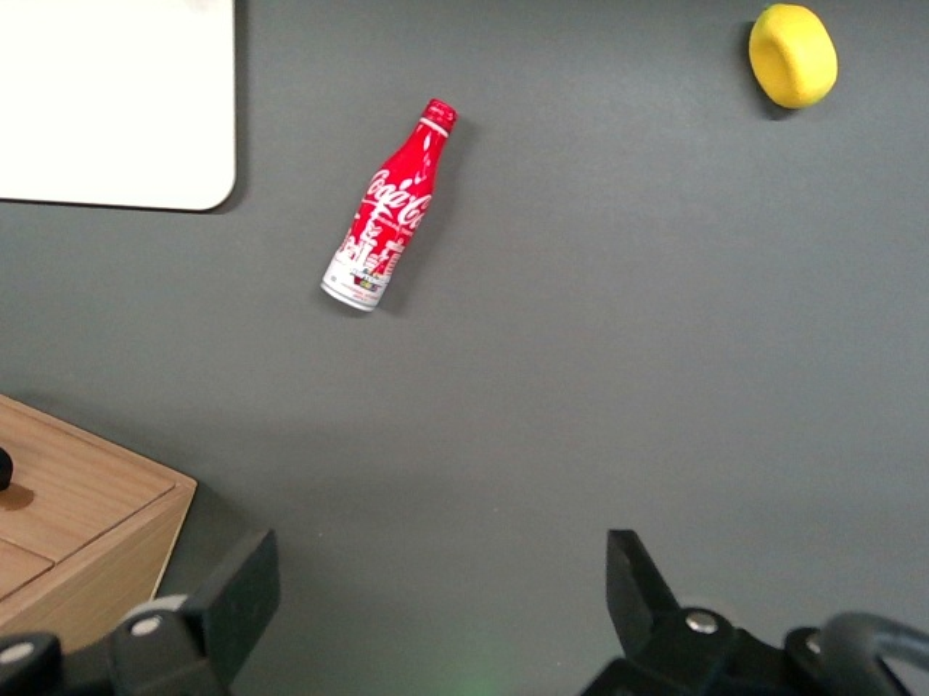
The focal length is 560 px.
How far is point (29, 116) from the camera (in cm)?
50.8
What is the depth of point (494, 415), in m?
0.538
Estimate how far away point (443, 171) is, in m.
0.504
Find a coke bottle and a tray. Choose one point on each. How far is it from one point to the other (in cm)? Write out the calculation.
Coke bottle: at (386, 212), depth: about 46.3 cm
Tray: at (118, 102), depth: about 50.3 cm
Offset in the image plane: about 27.4 cm
Depth offset = 50.3 - 46.3 = 4.0 cm
Total distance = sqrt(offset in the image plane^2 + depth offset^2) = sqrt(27.4^2 + 4.0^2) = 27.7 cm
